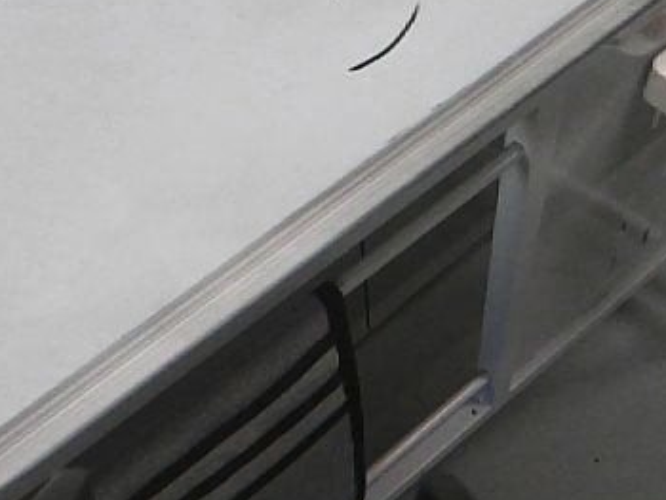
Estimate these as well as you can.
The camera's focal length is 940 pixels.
[request] Which is at a greater distance from the camera, pixel (550, 396) or pixel (375, 134)?
[A] pixel (375, 134) [B] pixel (550, 396)
[reply] B
[request] From the camera's point of view, is pixel (333, 8) more than 60 cm away?
[A] No [B] Yes
[reply] A
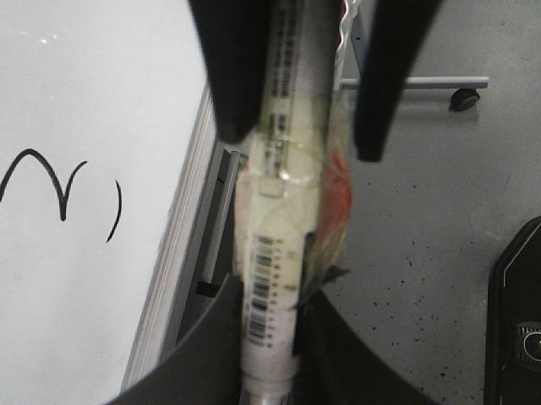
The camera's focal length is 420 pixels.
[request] Which is at a greater distance from the camera, pixel (455, 53) or pixel (331, 60)?
[A] pixel (331, 60) [B] pixel (455, 53)
[reply] B
[request] From the camera's point of view, is pixel (423, 237) more than 40 cm away?
[A] Yes [B] No
[reply] A
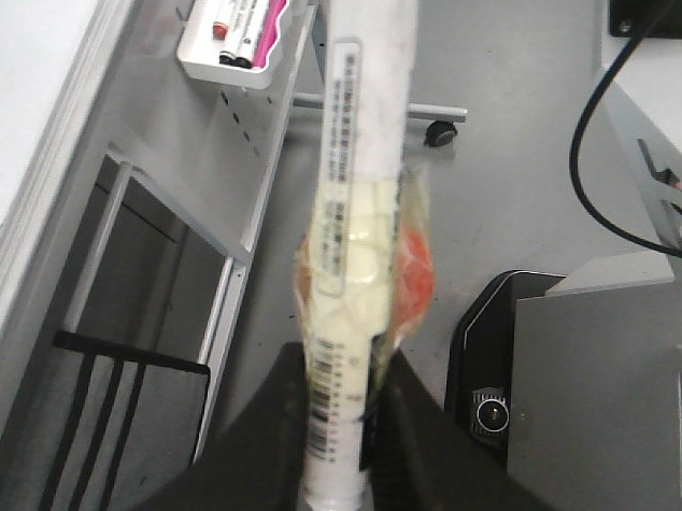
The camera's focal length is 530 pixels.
[request] Which is at a greater distance from the camera, pixel (491, 100) or pixel (331, 111)?
[A] pixel (491, 100) [B] pixel (331, 111)
[reply] A
[request] From the camera's point of view, is pixel (347, 247) more than 12 cm away?
[A] No [B] Yes
[reply] A
